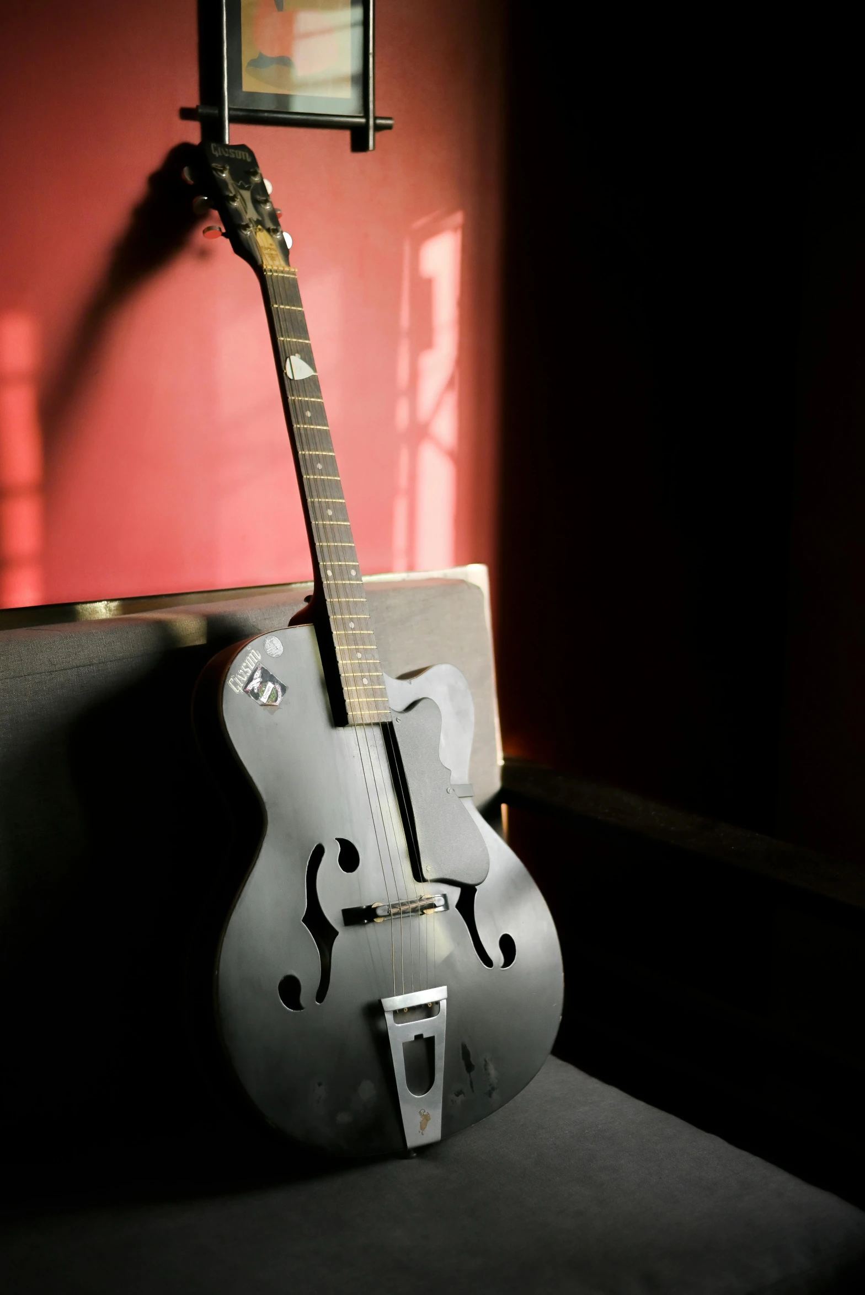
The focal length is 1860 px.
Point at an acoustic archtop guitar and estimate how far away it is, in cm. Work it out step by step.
Position in the image: (358, 826)
Edges: (241, 150), (412, 1145)
Span in the image = √((412 - 241)² + (1145 - 150)²) = 1010 px
Physical span ≈ 98.7 cm
Depth = focal length · physical span / span in the image = 1860 · 98.7 / 1010 = 181.8 cm
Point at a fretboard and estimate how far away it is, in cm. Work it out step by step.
Position in the image: (325, 508)
Edges: (275, 271), (368, 721)
Span in the image = √((368 - 275)² + (721 - 271)²) = 460 px
Physical span ≈ 47.1 cm
Depth = focal length · physical span / span in the image = 1860 · 47.1 / 460 = 190.4 cm
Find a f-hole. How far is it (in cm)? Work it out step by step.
Position in the image: (319, 922)
Edges: (316, 846), (324, 1000)
Span in the image = √((324 - 316)² + (1000 - 846)²) = 154 px
Physical span ≈ 14.8 cm
Depth = focal length · physical span / span in the image = 1860 · 14.8 / 154 = 178.8 cm
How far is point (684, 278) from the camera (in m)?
2.51
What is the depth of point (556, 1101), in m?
1.89
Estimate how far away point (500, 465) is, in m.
2.39
